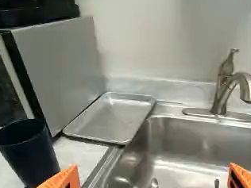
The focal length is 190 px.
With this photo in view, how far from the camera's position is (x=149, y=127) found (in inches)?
27.49

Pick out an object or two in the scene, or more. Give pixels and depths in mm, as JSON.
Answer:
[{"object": "black tumbler", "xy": [27, 153], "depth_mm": 360}, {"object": "microwave", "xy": [53, 63], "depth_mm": 584}, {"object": "sink", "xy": [240, 137], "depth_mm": 611}, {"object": "metal tray", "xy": [112, 118], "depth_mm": 714}]

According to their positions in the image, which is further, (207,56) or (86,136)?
(207,56)

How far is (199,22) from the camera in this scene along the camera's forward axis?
0.683 m

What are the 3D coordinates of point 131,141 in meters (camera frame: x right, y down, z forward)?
(0.018, 0.144, 0.556)

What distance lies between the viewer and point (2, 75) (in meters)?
0.497

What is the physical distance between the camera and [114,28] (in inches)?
31.75

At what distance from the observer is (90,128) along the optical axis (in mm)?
664

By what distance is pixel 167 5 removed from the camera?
0.701m

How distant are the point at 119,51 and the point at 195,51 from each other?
310 millimetres

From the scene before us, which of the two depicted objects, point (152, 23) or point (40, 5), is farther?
point (152, 23)

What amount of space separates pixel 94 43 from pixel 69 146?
399 millimetres

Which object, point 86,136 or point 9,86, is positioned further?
point 86,136

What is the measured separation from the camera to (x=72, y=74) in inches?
26.22

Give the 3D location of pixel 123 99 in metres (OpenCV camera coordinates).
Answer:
(-0.006, 0.028, 0.846)

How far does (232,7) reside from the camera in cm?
62.7

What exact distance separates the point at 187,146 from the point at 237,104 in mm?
261

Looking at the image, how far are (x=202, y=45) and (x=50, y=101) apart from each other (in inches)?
21.65
